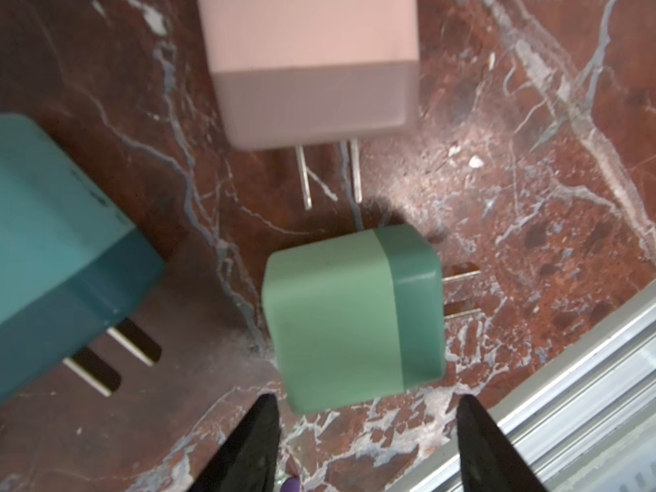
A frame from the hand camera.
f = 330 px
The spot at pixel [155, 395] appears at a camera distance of 11.8 centimetres.
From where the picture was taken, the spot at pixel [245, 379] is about 12.0 centimetres away.
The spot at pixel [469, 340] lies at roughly 12.6 centimetres from the camera.
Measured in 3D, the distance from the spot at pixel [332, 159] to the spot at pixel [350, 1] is 4.1 centimetres.
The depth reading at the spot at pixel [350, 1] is 5.9 centimetres.
